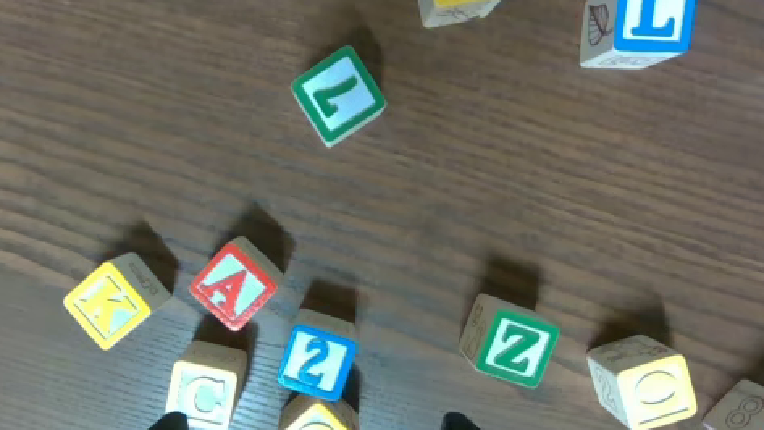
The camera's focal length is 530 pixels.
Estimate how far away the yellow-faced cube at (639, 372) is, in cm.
23.3
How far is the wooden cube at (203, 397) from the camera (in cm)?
24.0
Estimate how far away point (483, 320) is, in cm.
23.6
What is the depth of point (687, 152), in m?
0.242
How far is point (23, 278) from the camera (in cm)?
26.5
